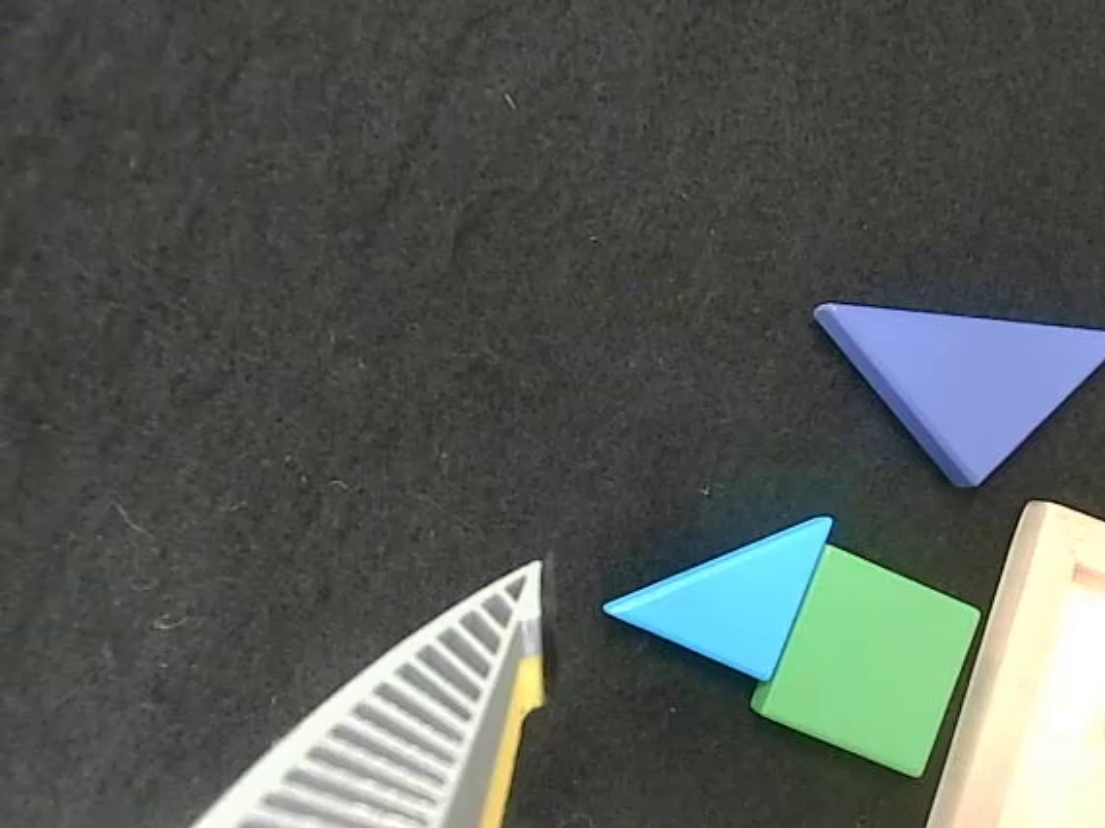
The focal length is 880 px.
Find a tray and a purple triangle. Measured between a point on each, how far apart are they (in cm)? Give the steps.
Tray: at (991, 716), depth ~ 17.6 cm
Purple triangle: at (972, 377), depth ~ 17.4 cm
Gap in the image plane ~ 6.7 cm
Depth gap = 17.6 - 17.4 = 0.2 cm
Total distance = sqrt(gap in the image plane**2 + depth gap**2) = sqrt(6.7**2 + 0.2**2) = 6.7 cm
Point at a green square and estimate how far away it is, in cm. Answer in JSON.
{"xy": [871, 660], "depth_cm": 16.7}
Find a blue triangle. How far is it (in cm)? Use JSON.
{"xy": [727, 596], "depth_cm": 16.4}
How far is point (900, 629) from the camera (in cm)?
16.8
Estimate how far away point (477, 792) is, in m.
0.09
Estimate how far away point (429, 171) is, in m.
0.17
